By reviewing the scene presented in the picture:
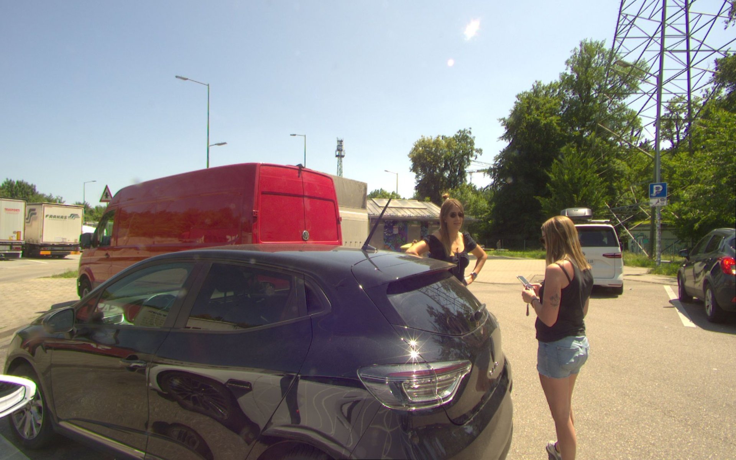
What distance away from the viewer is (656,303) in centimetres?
893

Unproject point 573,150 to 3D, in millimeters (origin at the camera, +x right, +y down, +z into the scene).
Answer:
(17803, -7193, 32723)

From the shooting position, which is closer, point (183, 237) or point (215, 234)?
point (215, 234)

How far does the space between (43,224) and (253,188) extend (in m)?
30.8

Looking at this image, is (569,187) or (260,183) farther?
(569,187)

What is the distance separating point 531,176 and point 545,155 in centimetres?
305

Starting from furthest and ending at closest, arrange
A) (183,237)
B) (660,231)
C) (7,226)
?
(660,231) > (7,226) > (183,237)

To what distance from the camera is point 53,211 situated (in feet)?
90.4

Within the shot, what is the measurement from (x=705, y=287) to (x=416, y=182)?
2302 inches

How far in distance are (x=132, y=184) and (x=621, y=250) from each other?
1132cm

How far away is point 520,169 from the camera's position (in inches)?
1941

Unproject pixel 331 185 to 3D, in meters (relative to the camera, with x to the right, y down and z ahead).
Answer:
(-0.60, -0.80, 6.11)

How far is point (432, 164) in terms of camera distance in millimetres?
61604

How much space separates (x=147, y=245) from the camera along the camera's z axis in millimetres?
6401

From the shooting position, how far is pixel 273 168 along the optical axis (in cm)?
518

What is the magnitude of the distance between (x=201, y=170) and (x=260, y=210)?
1.45 m

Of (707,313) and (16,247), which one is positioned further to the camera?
(16,247)

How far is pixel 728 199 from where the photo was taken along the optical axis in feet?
44.3

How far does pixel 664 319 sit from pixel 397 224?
23.0 m

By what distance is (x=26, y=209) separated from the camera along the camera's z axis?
25.4 meters

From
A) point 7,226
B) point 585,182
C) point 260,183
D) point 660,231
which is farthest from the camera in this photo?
point 660,231

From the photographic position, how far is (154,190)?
6.54m

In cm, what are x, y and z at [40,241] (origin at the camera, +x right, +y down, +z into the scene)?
(-2385, 32, 2732)
